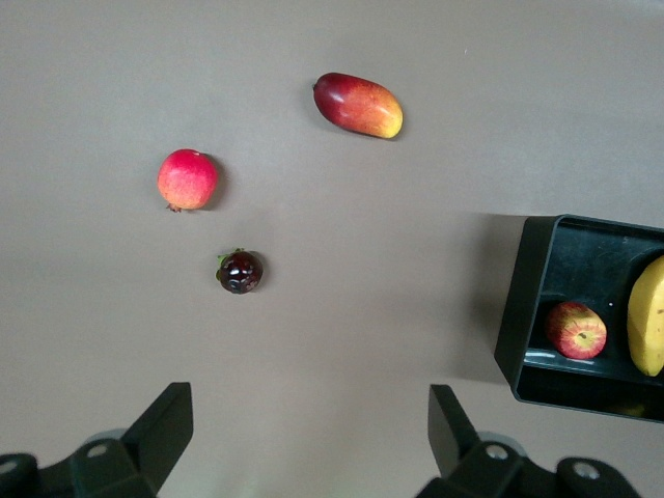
(1) Is a small rightward camera yaw a good way to centre the pinkish-red round fruit at pixel (188, 180)?
Options: yes | no
Solution: no
(2) If this photo were flipped horizontally, which side of the dark round fruit at pixel (240, 272) would the red-and-yellow mango-shaped fruit at pixel (358, 104) appear on, right or left?
Options: left | right
Solution: left
(3) Cutting a strip off one side of this photo to lose the red-and-yellow mango-shaped fruit at pixel (358, 104) but keep the pinkish-red round fruit at pixel (188, 180), which side should I cut, left or right?
Options: right | left
Solution: right
